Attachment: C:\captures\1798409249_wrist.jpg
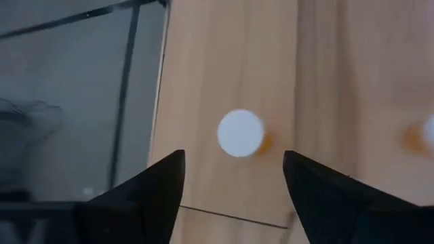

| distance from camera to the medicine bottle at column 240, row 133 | 20.7 cm |
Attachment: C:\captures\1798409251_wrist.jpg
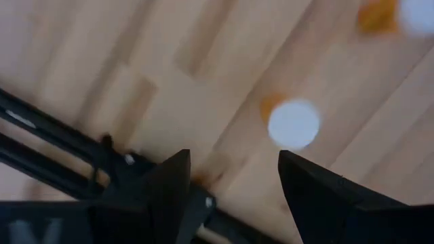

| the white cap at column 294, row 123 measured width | 4.6 cm |
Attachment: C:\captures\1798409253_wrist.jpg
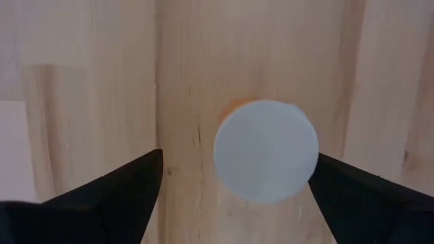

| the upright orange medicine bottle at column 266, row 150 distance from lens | 9.4 cm |
